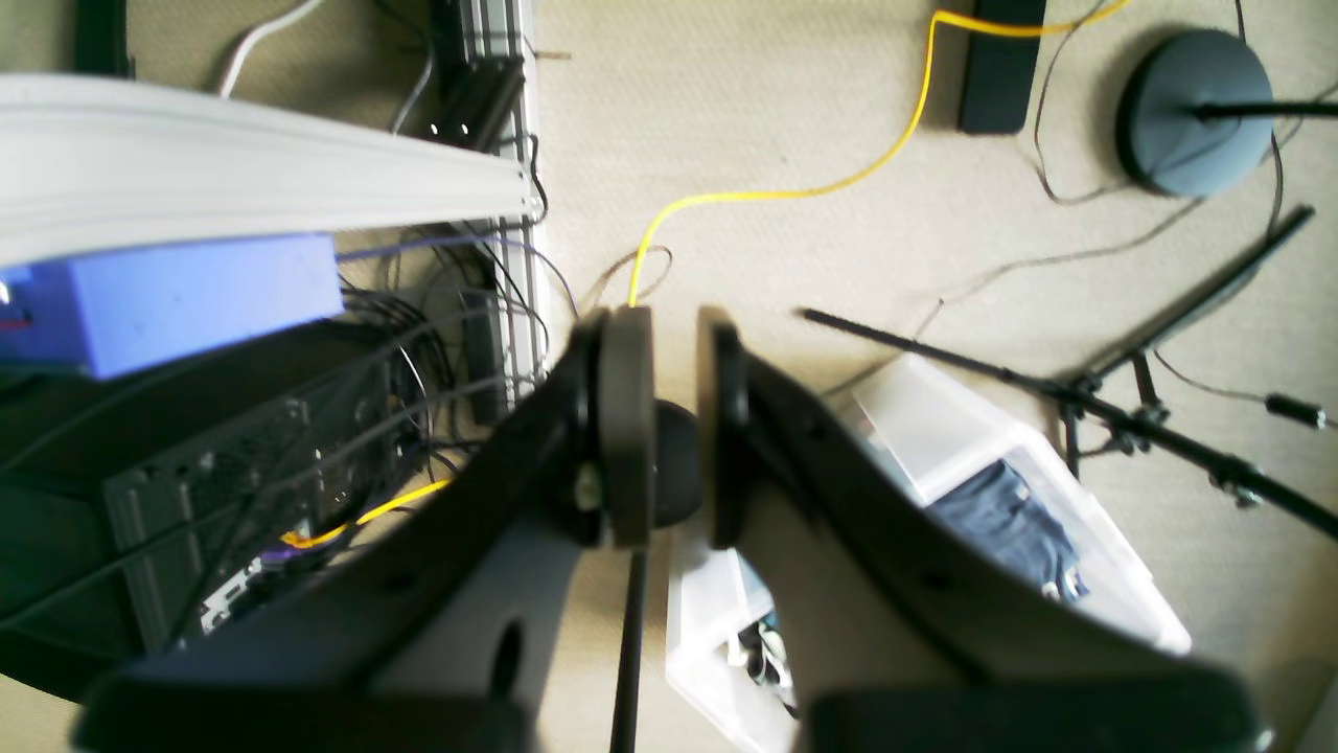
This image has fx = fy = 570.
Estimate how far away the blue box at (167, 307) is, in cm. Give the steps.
Real size ≈ 4.0 cm
Edges: (160, 245), (174, 359)
Size in pixels = √((174 - 160)² + (359 - 245)²) = 115 px
Depth = focal length · real size / size in pixels = 570 · 4.0 / 115 = 19.8 cm
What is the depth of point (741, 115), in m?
0.76
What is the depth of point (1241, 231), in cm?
80.8
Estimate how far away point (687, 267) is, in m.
0.83
